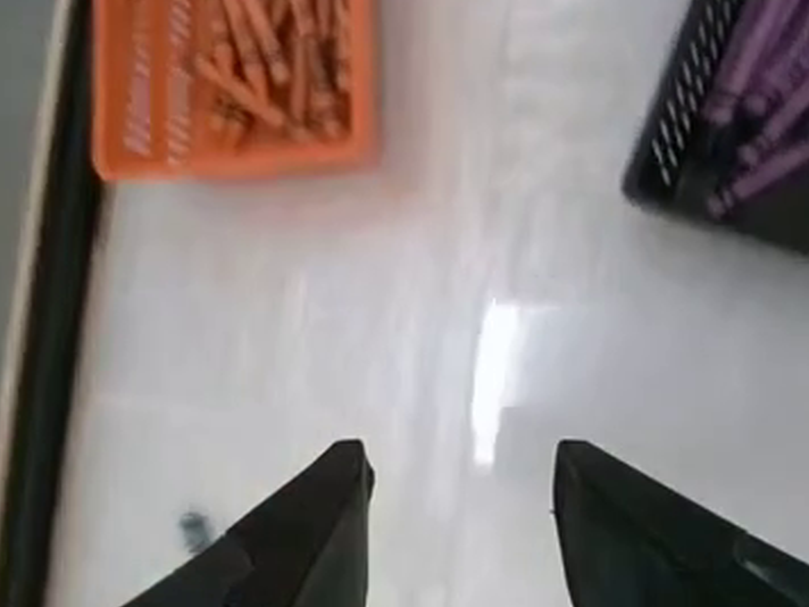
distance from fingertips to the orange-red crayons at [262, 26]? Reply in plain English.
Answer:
From the end effector fingertips to the orange-red crayons at [262, 26] it is 10.9 in.
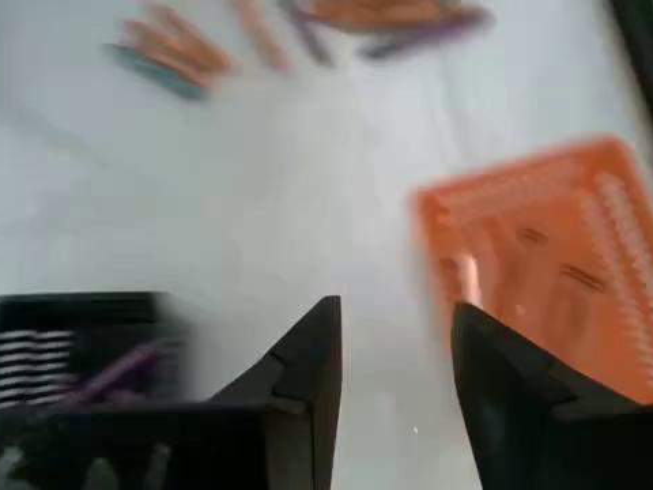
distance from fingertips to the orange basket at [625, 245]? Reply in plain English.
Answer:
From the end effector fingertips to the orange basket at [625, 245] it is 7.2 in.
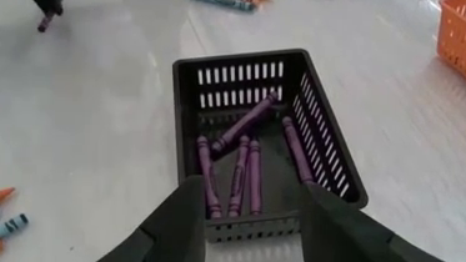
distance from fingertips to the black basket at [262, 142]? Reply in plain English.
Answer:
From the end effector fingertips to the black basket at [262, 142] it is 9.2 in.
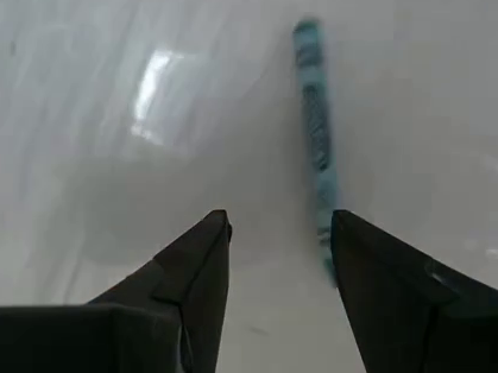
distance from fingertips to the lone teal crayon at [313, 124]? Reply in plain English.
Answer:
From the end effector fingertips to the lone teal crayon at [313, 124] it is 1.4 in.
